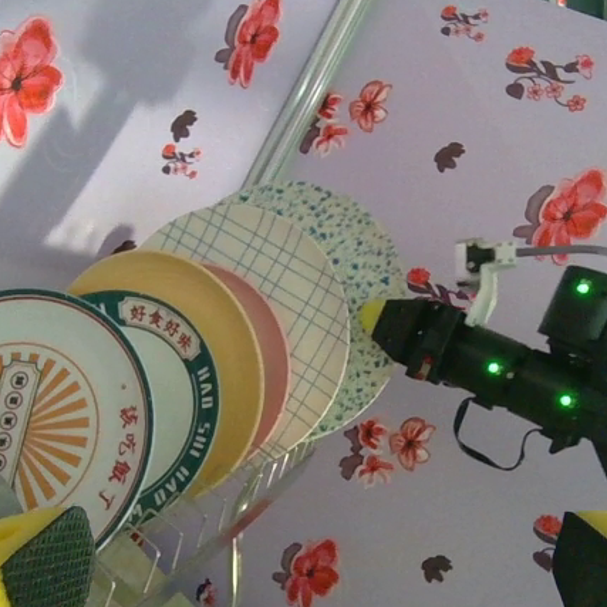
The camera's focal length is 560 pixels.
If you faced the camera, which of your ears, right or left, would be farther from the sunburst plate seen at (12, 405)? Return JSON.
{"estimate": "left"}

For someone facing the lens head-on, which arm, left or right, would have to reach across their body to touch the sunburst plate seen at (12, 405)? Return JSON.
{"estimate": "left"}

